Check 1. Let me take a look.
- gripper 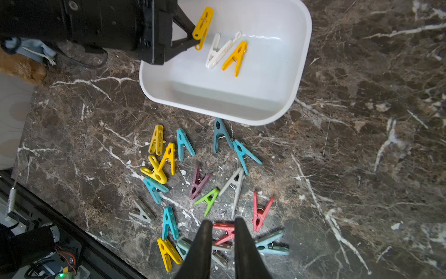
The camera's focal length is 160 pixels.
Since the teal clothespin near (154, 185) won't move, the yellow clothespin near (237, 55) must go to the left in the image to meet it.
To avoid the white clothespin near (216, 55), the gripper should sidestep right.
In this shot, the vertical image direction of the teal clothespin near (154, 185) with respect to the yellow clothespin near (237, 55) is down.
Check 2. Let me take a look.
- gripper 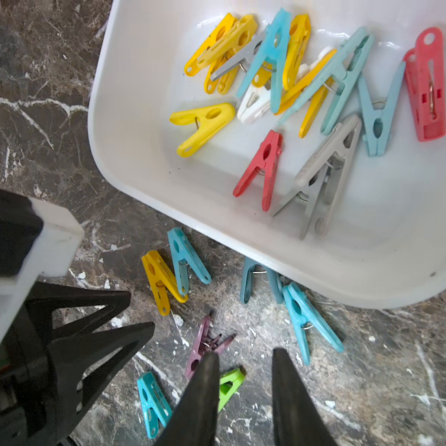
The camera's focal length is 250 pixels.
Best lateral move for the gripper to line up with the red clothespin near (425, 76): right.
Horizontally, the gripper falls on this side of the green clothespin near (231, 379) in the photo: right
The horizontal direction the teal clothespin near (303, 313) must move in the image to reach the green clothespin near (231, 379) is left.
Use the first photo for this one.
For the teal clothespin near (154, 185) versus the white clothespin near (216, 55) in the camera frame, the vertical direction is down.
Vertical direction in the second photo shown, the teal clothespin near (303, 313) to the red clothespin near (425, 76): up.
